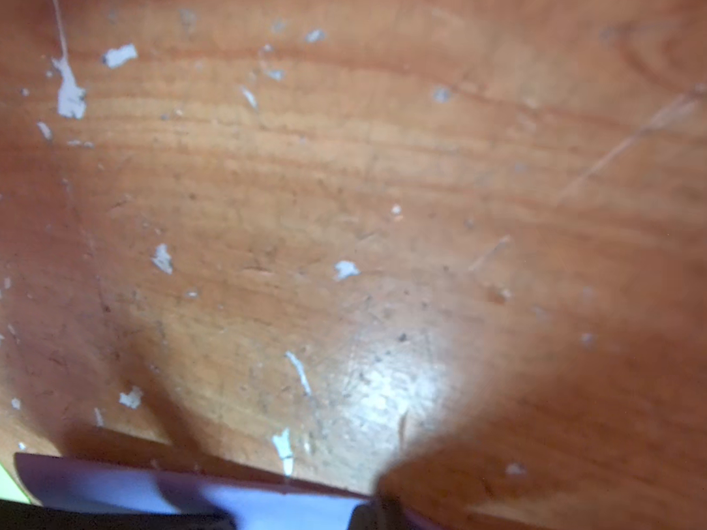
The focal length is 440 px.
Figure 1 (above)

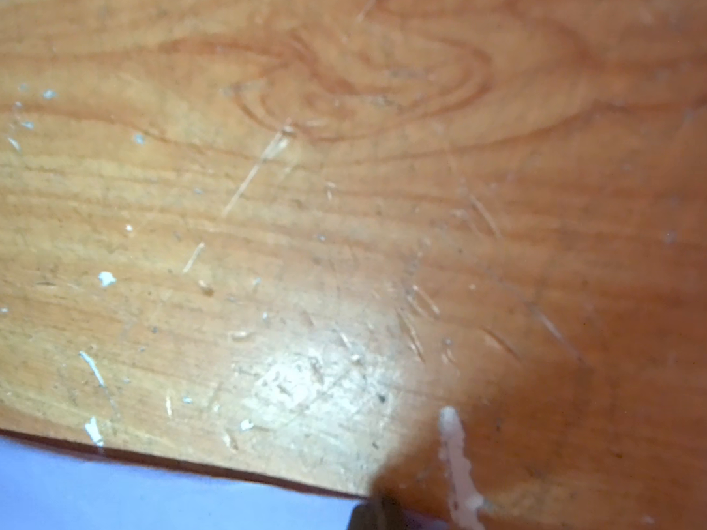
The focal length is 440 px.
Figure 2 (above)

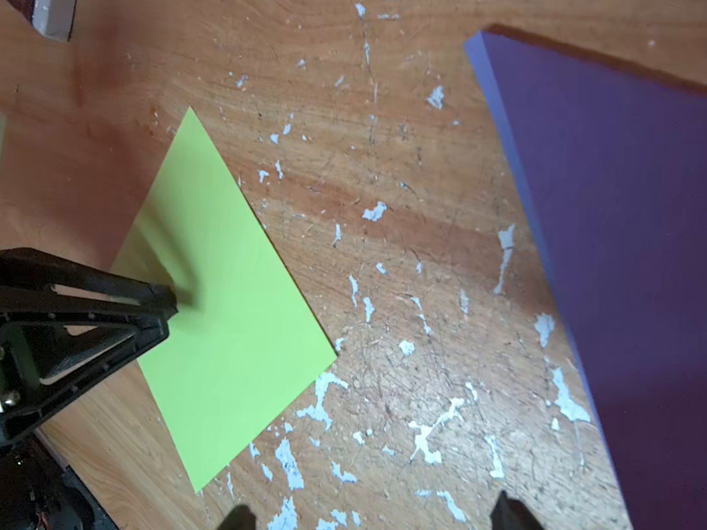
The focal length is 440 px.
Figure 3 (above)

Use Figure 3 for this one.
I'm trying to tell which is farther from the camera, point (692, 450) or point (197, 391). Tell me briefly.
Point (197, 391) is the farther one.
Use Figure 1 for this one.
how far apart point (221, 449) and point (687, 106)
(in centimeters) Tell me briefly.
Looks like 11.9 centimeters.
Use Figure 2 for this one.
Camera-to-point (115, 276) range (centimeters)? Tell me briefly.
10.9 centimeters from the camera.
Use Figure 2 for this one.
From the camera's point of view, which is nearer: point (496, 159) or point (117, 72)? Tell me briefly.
It looks like point (496, 159) is nearer.
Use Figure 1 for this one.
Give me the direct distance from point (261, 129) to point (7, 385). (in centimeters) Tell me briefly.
Best guess: 14.1 centimeters.
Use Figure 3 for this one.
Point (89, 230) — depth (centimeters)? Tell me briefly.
Close to 31.5 centimeters.
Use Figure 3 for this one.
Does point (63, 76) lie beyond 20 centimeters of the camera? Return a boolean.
true
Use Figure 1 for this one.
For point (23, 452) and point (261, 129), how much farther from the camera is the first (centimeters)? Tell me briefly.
Roughly 6.7 centimeters.
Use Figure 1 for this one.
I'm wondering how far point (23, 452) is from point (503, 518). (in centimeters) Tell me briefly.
Around 16.2 centimeters.
